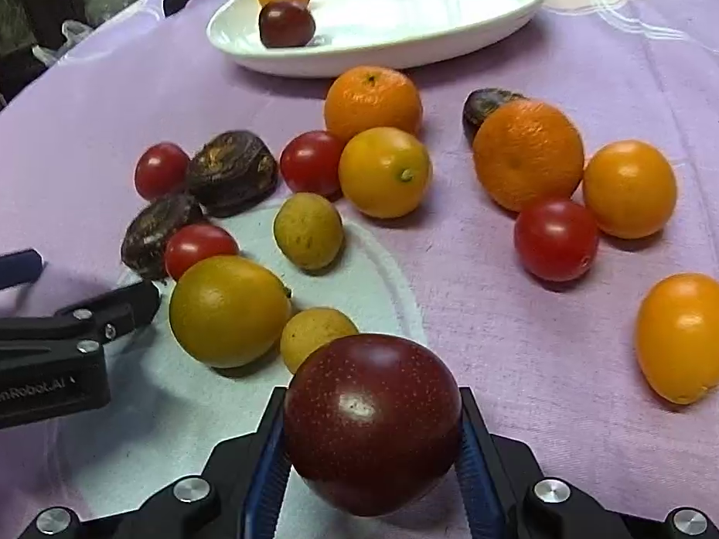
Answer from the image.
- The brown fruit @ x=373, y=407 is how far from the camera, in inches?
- The camera is separated from the brown fruit @ x=373, y=407 by 3.6 in.
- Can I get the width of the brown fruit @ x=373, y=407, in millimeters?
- Edge to edge, the brown fruit @ x=373, y=407 spans 38 mm.
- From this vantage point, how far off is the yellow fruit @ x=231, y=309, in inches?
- The distance from the camera to the yellow fruit @ x=231, y=309 is 5.7 in.
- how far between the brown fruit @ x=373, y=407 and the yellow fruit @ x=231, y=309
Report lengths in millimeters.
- Measured in 3D, the distance from the brown fruit @ x=373, y=407 to the yellow fruit @ x=231, y=309 is 70 mm.
